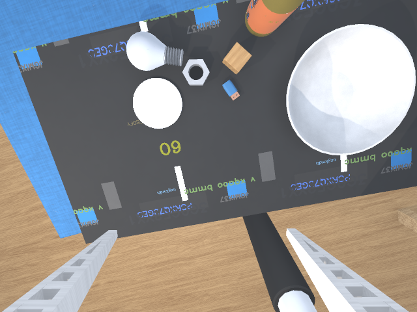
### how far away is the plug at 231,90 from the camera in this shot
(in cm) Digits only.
37.0

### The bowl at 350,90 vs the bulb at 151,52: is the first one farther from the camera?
Yes.

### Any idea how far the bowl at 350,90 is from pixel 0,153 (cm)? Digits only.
176.2

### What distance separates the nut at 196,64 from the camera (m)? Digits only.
0.348

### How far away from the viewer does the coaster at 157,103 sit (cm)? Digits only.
37.7

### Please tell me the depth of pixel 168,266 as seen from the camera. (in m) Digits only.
1.496

